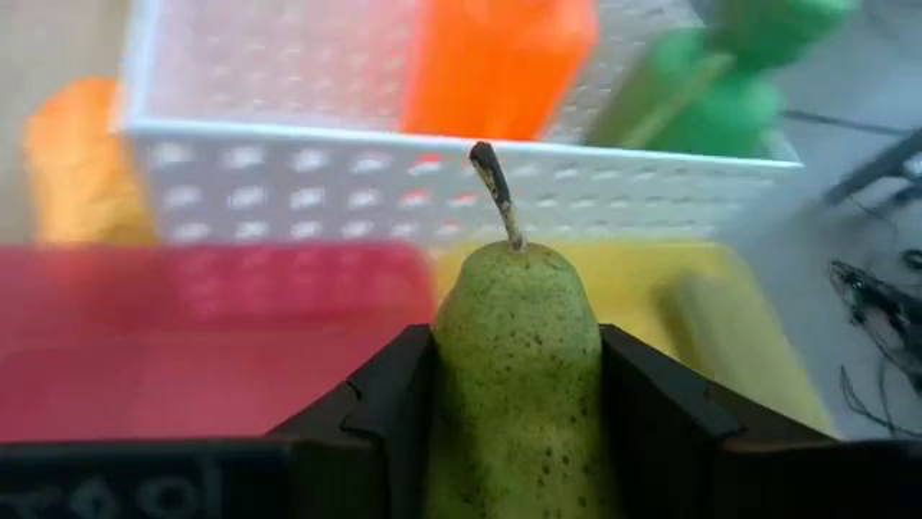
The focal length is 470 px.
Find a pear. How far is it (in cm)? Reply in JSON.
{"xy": [515, 378], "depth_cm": 8.0}
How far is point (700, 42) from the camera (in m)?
0.202
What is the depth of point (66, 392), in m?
0.190
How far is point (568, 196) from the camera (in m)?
0.196
